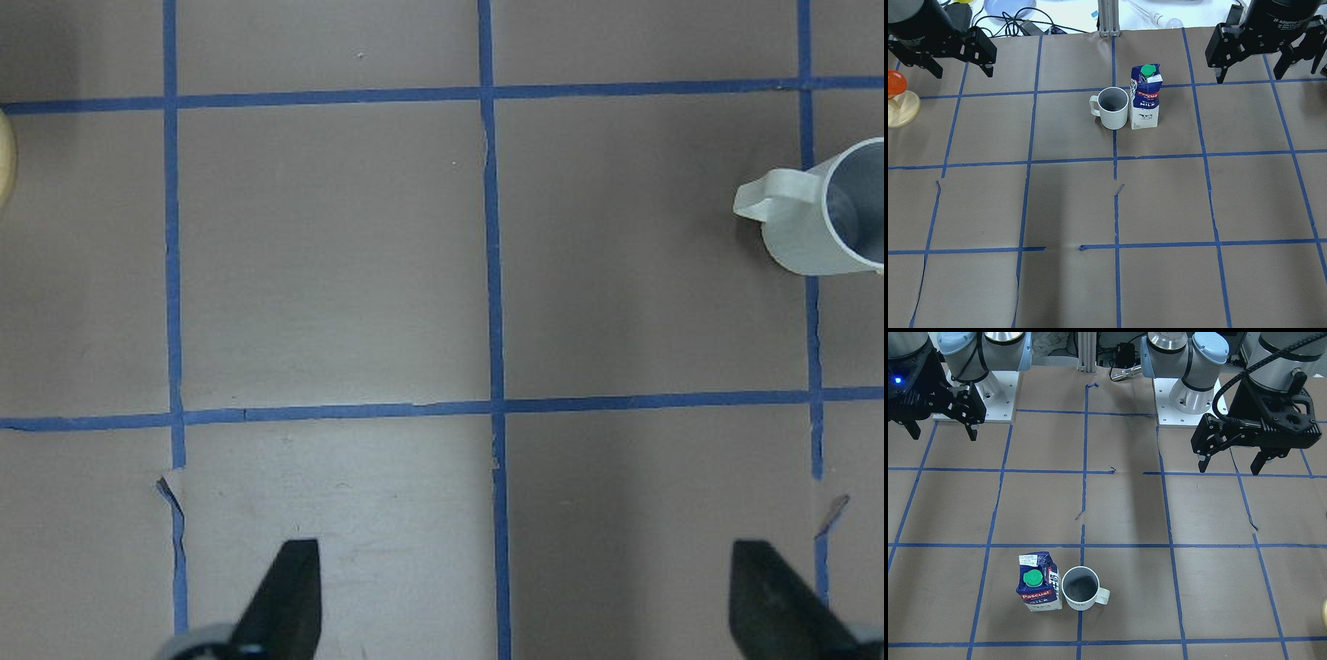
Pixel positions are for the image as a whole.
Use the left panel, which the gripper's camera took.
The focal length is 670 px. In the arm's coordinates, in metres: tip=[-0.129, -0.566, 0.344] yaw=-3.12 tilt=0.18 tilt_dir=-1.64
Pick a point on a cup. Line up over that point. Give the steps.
Cup: at (871, 217)
Going straight down, the gripper lands at: (482, 421)
Offset right in the picture ≈ 0.282 m
Offset up in the picture ≈ 0.144 m
Picture right, in the arm's axes = (cos(yaw), sin(yaw)) = (cos(-3.12), sin(-3.12)) = (-1.000, -0.022)
Picture up, in the arm's axes = (-sin(yaw), cos(yaw)) = (0.022, -1.000)
Move = offset right * picture right + offset up * picture up = 0.282 * (-1.000, -0.022) + 0.144 * (0.022, -1.000) = (-0.279, -0.150) m
Target = tip + move = (-0.129, -0.566) + (-0.279, -0.150) = (-0.408, -0.716) m
Length of the move = sqrt((-0.279)^2 + (-0.150)^2) = 0.317 m
Already lined up (within 0.02 m)? 0.317 >= 0.02, so no
